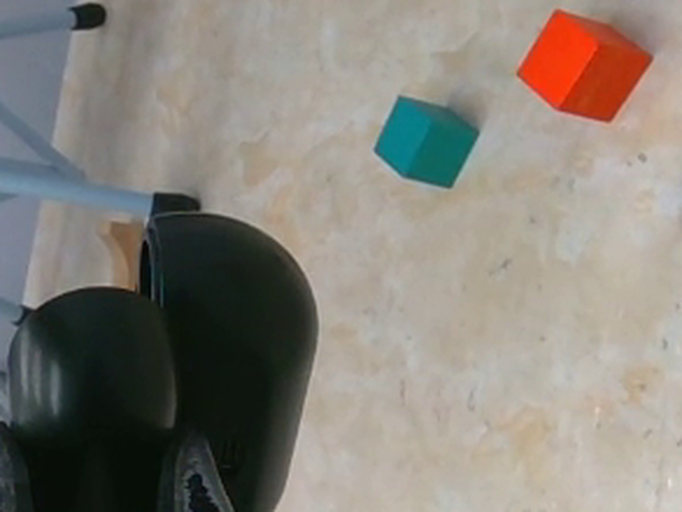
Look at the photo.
### Estimate depth: the point at column 543, row 124. I need it in centimetres.
38.5 cm from the camera.

### How far is the point at column 313, row 164 from where the picture was taken (centimetres)?
49.8 cm from the camera.

### Estimate depth: the open black charging case @ column 94, row 420. I need it in centimetres.
It's 12.0 cm away.

### Measure how far the point at column 138, row 43 and the open black charging case @ column 94, row 420 are from each other. I need it in centimetres.
I'd say 59.8 cm.

### Depth to the point at column 138, row 43, please. I need it in centimetres.
68.4 cm from the camera.

### The point at column 91, row 82 and the point at column 222, row 96: distance (centimetres)?
20.6 cm

